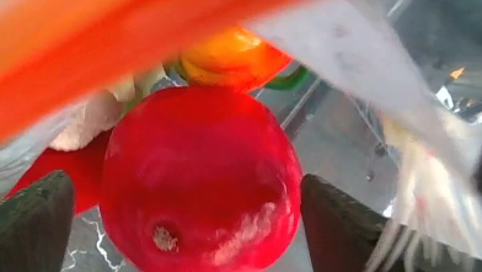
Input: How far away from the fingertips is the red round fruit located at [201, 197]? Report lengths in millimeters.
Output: 10mm
